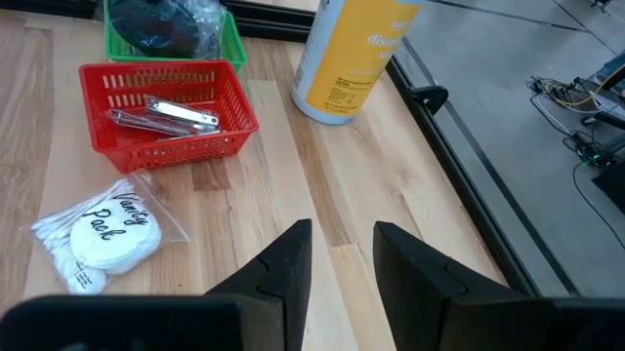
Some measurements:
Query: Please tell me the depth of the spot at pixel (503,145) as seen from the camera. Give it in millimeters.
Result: 2232 mm.
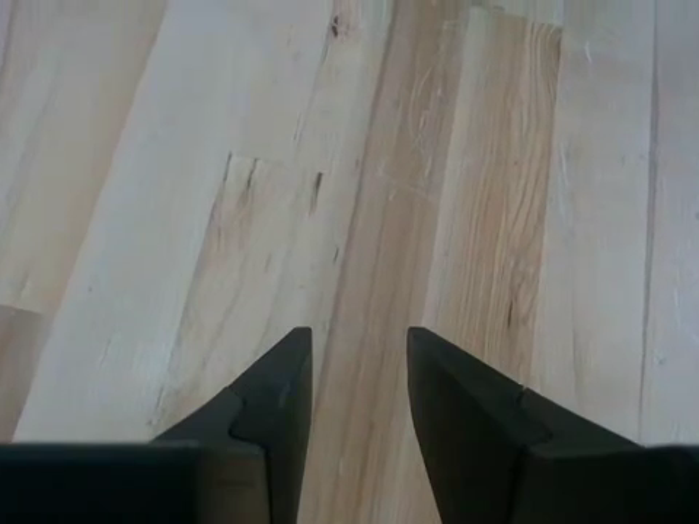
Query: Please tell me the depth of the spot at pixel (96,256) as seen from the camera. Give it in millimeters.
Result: 171 mm.
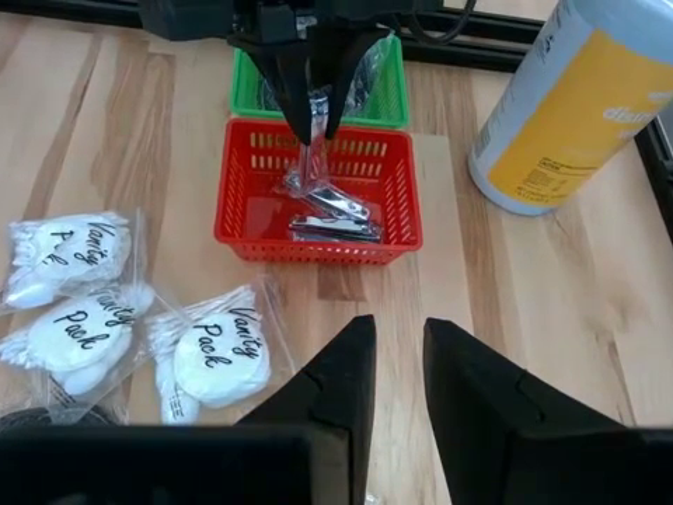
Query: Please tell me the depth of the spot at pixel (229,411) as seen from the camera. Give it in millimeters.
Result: 327 mm.
